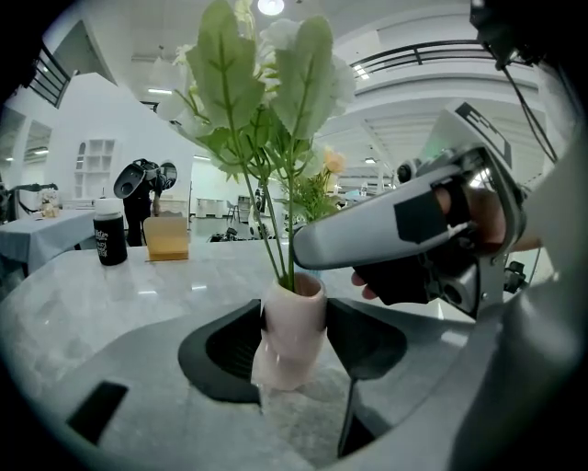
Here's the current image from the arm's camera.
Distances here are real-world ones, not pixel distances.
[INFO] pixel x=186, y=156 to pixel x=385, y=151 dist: 15 ft
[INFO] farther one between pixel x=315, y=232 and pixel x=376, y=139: Pixel x=376, y=139
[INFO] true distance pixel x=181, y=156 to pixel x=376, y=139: 14 ft
